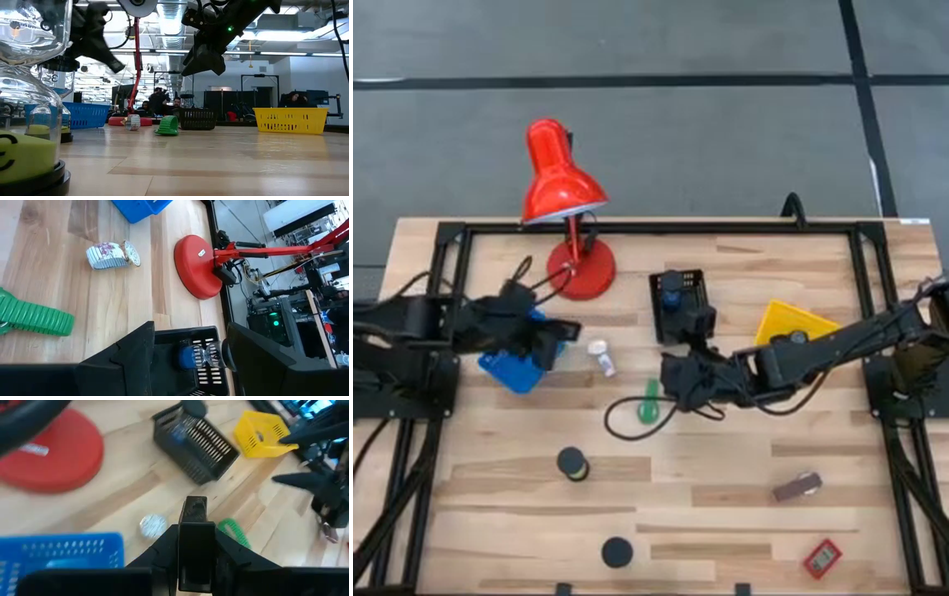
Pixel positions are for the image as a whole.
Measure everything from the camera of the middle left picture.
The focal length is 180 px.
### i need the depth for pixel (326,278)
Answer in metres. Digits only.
2.616

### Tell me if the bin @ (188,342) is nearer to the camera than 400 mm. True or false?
true

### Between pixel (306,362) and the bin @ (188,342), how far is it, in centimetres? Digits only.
23.9

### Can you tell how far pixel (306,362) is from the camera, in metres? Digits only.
0.060

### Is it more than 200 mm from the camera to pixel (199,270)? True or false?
true

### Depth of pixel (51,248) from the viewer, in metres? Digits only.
0.198

